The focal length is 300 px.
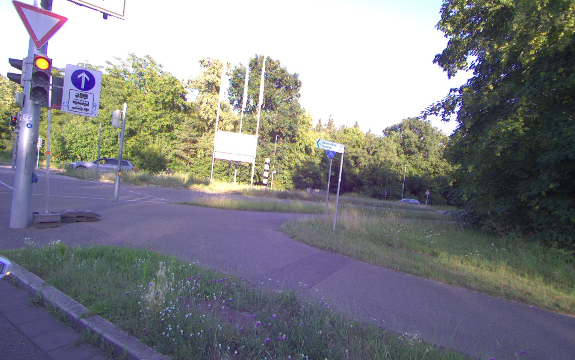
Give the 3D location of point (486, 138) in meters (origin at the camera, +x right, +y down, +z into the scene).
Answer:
(5.35, -1.28, 7.99)

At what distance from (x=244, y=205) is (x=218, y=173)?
33.5 meters

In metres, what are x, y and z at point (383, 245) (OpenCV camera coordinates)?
(2.44, 1.42, 7.63)

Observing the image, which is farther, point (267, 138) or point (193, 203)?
point (267, 138)

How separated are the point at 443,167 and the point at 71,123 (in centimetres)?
7764

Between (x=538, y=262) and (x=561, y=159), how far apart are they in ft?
7.83

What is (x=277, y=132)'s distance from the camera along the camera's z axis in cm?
5004

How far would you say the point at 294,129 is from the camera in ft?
170

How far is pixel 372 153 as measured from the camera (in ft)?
221

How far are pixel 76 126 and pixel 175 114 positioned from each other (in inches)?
555

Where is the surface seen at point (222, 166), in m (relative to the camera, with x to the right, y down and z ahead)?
(-10.09, -3.19, 45.20)

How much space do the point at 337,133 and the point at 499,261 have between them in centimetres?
7043

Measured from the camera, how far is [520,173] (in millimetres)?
8553

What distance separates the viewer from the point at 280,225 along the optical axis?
9284mm

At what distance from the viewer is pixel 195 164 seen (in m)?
44.3

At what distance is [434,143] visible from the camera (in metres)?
72.2

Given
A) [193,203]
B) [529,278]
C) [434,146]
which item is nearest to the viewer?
[529,278]

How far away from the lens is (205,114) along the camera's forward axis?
43665 mm

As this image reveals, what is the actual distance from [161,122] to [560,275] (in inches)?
1997

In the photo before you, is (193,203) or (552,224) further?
(193,203)

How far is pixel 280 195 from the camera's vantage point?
80.4 ft

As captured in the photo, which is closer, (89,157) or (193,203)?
(193,203)

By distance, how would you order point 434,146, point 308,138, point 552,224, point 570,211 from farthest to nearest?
point 434,146
point 308,138
point 552,224
point 570,211
